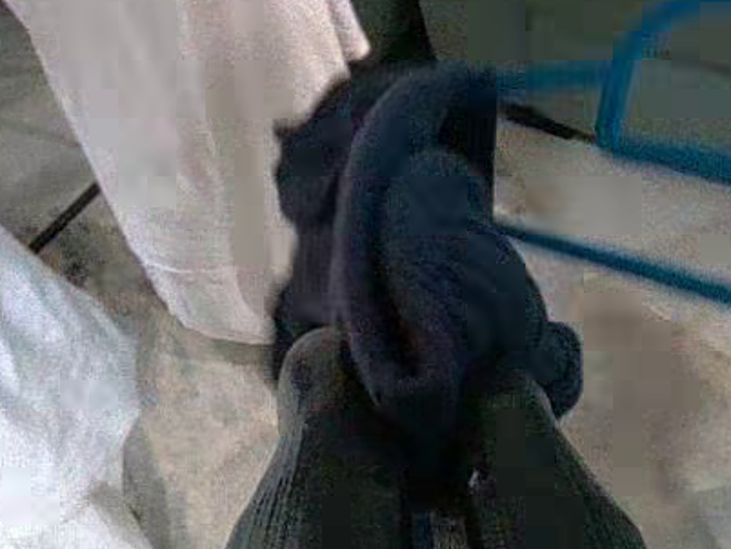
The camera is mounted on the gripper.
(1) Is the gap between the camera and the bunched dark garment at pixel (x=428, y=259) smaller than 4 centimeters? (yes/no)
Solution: No
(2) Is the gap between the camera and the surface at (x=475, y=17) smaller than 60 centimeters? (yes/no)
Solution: No
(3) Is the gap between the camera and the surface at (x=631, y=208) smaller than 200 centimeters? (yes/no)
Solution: Yes
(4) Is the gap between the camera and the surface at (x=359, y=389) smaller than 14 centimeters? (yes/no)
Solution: Yes
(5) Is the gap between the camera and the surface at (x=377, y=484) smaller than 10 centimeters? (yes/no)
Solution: Yes
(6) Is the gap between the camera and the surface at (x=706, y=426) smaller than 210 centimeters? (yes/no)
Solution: Yes
